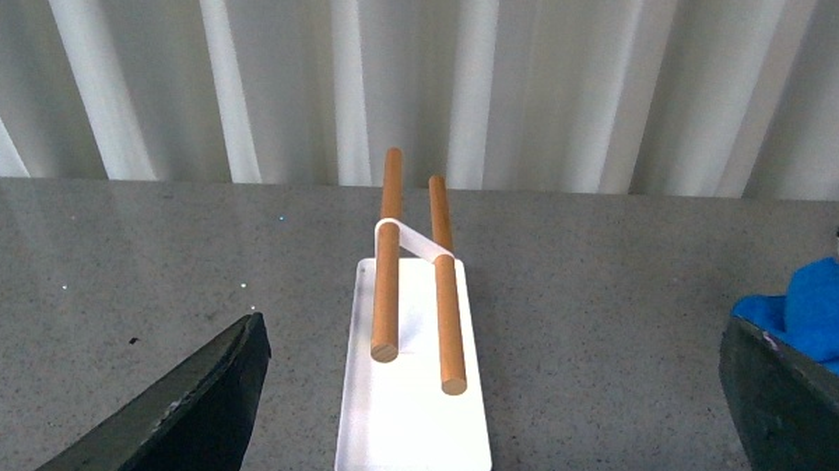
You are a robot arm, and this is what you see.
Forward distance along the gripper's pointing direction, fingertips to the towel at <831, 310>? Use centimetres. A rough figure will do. about 21 centimeters
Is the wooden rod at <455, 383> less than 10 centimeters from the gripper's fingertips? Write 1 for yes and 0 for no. 0
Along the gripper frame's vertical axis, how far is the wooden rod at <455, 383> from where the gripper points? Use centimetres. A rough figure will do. down: 17 centimeters
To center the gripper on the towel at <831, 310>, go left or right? right
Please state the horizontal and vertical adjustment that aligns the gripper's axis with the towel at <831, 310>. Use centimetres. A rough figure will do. right: 25 centimeters, down: 17 centimeters
